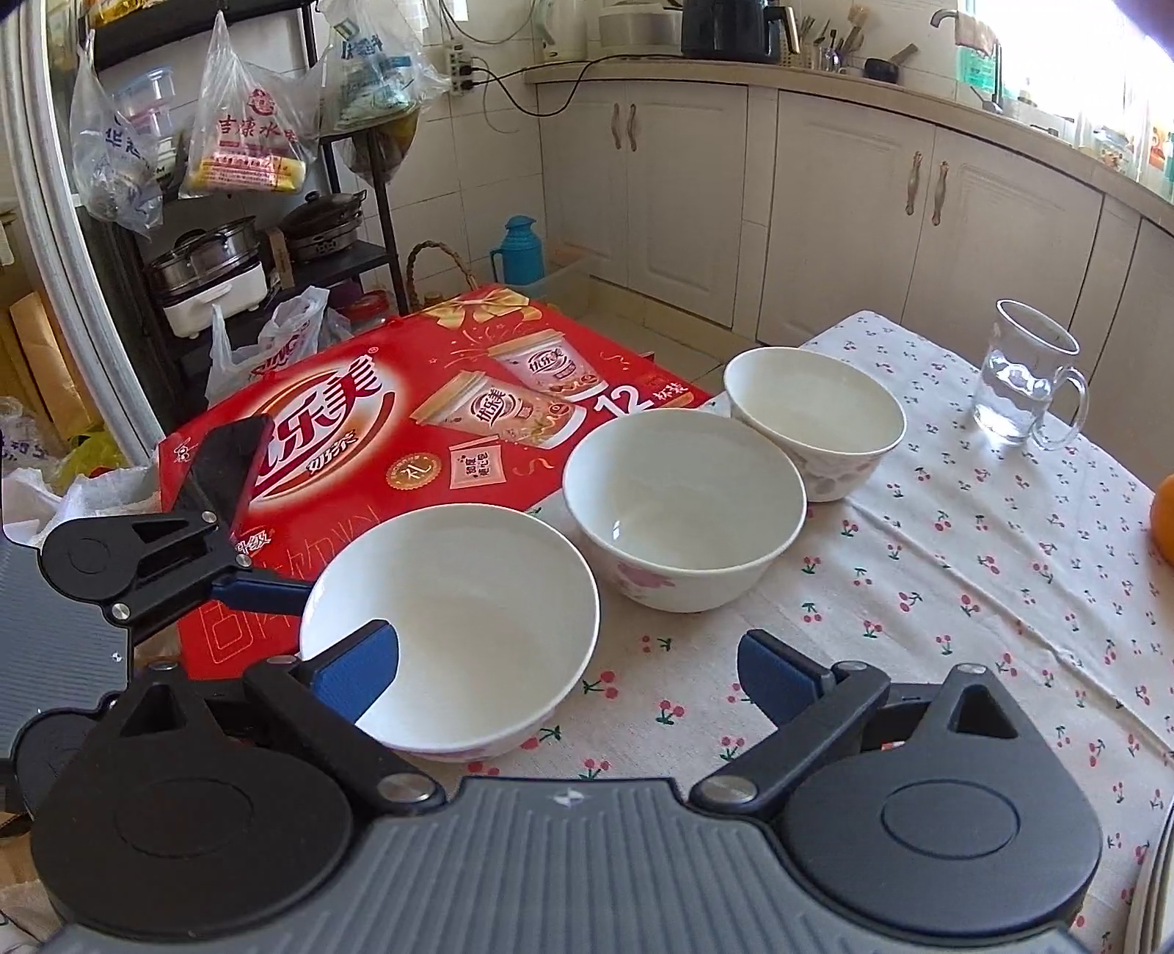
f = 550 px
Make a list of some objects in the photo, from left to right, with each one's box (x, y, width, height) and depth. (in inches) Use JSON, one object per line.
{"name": "red cardboard box", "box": [159, 286, 549, 393], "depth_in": 17.4}
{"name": "black metal shelf", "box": [167, 241, 223, 138], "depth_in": 38.2}
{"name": "clear plastic bag", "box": [181, 12, 137, 185], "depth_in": 28.3}
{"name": "clear plastic bag", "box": [205, 287, 124, 120], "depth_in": 34.0}
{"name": "clear plastic bag", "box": [318, 307, 36, 46], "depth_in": 36.6}
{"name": "clear plastic bag", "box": [340, 109, 80, 77], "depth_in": 37.5}
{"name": "blue thermos jug", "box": [490, 215, 55, 70], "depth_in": 58.4}

